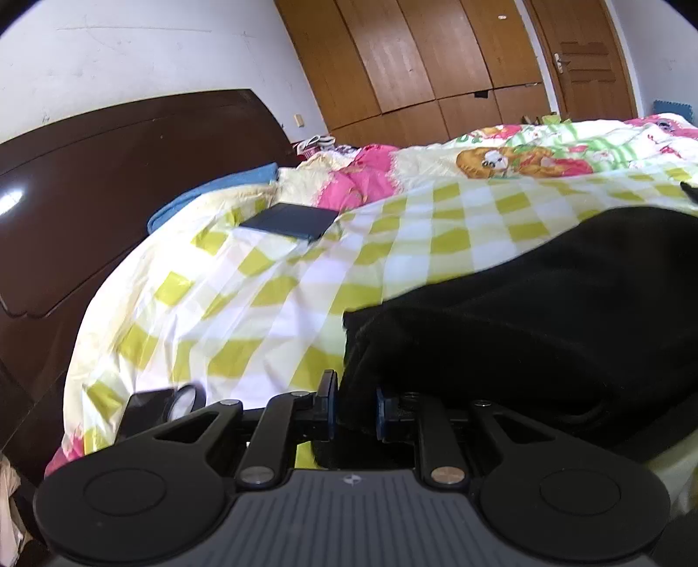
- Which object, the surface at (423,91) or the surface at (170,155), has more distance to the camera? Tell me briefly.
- the surface at (423,91)
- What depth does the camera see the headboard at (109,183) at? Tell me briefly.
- Depth: 57.6 cm.
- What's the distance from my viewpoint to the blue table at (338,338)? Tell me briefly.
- I don't see any blue table in this image.
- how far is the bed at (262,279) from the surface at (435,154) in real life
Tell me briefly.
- That's roughly 67.1 cm.
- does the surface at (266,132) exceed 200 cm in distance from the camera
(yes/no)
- No
